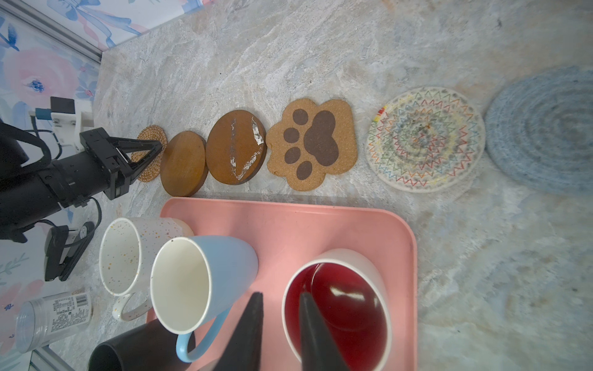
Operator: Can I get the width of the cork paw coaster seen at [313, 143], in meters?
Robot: 0.121 m
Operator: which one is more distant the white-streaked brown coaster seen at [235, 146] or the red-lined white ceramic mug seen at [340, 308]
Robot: the white-streaked brown coaster
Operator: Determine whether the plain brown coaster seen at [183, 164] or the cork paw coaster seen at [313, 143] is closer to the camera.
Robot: the cork paw coaster
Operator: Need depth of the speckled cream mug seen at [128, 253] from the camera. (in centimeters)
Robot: 30.7 cm
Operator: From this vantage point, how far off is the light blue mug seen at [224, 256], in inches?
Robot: 8.6 in
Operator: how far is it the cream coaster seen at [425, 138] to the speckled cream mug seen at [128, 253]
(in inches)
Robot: 16.3 in
